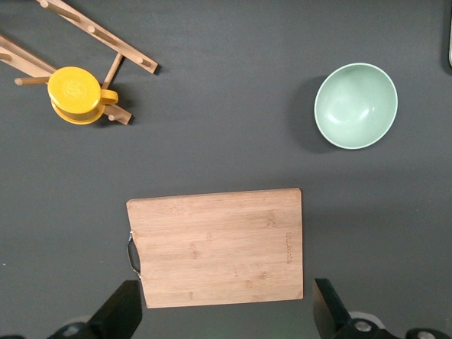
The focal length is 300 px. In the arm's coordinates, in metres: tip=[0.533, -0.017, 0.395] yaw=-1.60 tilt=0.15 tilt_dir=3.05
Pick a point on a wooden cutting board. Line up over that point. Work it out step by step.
Wooden cutting board: pixel (216, 248)
Going straight down, the gripper lands at: (242, 168)
Error right in the picture ≈ -0.055 m
Error up in the picture ≈ -0.158 m
Picture right, in the arm's axes = (cos(yaw), sin(yaw)) = (cos(-1.60), sin(-1.60)) = (-0.029, -1.000)
Picture up, in the arm's axes = (-sin(yaw), cos(yaw)) = (1.000, -0.029)
Move = error right × picture right + error up × picture up = -0.055 × (-0.029, -1.000) + (-0.158) × (1.000, -0.029) = (-0.156, 0.060) m
Goal = tip + move = (0.533, -0.017) + (-0.156, 0.060) = (0.377, 0.043) m
Length of the move = √((-0.156)² + 0.060²) = 0.167 m
Lined up before the move (within 0.02 m)? 0.167 ≥ 0.02, so no
